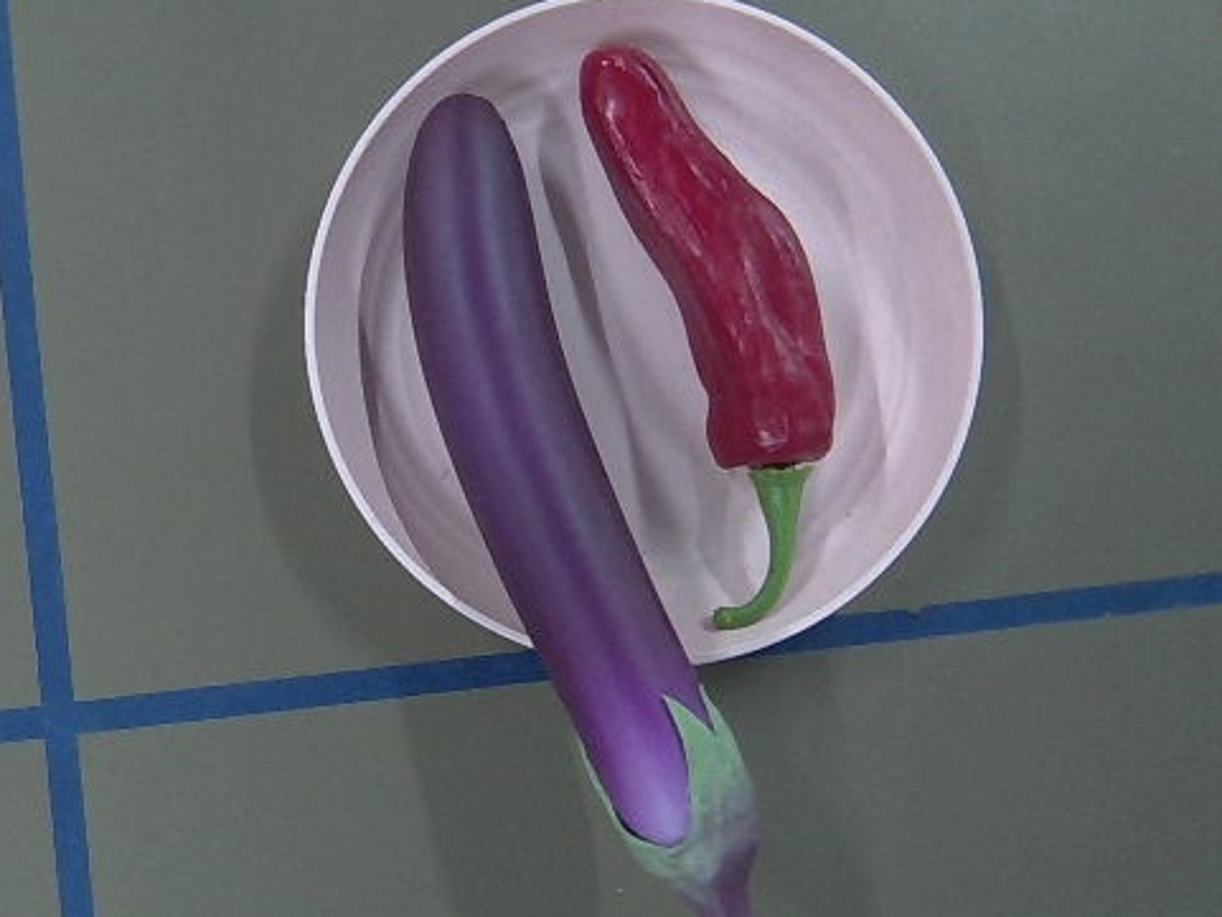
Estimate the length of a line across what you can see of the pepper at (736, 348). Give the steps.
True span ≈ 15.0 cm
Edge pixels: (667, 75), (792, 565)
Span in pixels = √((792 - 667)² + (565 - 75)²) = 506 px
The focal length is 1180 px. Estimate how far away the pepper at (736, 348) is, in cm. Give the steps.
Distance from the camera = focal length · true span / span in pixels = 1180 · 15.0 / 506 = 35.0 cm
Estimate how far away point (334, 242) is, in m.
0.350
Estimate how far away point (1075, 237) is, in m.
0.380
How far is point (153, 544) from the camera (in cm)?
36.9
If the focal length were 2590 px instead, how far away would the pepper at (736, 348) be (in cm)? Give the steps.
Distance from the camera = focal length · true span / span in pixels = 2590 · 15.0 / 506 = 76.8 cm
